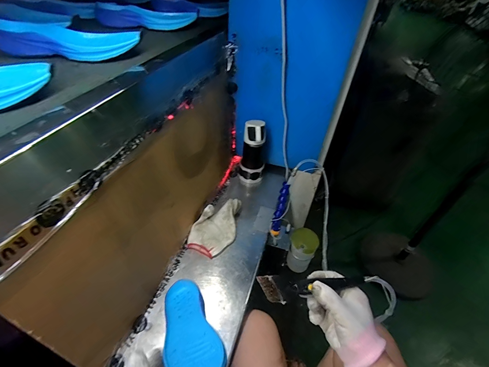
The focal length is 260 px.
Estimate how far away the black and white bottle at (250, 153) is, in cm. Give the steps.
Edge pixels: (258, 119), (248, 187)
Actual size ≈ 20.9 cm
Size in the image = √((258 − 248)² + (187 − 119)²) = 69 px
Depth = focal length × actual size ÷ size in the image = 260 × 20.9 ÷ 69 = 78.8 cm
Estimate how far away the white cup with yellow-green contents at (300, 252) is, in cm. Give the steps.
Edge pixels: (310, 229), (290, 270)
Actual size ≈ 13.5 cm
Size in the image = √((310 − 290)² + (270 − 229)²) = 46 px
Depth = focal length × actual size ÷ size in the image = 260 × 13.5 ÷ 46 = 76.3 cm
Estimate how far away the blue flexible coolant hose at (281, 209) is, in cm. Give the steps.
Edge pixels: (288, 182), (273, 236)
Actual size ≈ 14.6 cm
Size in the image = √((288 − 273)² + (236 − 182)²) = 56 px
Depth = focal length × actual size ÷ size in the image = 260 × 14.6 ÷ 56 = 67.8 cm
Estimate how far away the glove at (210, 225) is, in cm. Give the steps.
Edge pixels: (236, 198), (208, 257)
Actual size ≈ 17.4 cm
Size in the image = √((236 − 208)² + (257 − 198)²) = 65 px
Depth = focal length × actual size ÷ size in the image = 260 × 17.4 ÷ 65 = 69.6 cm
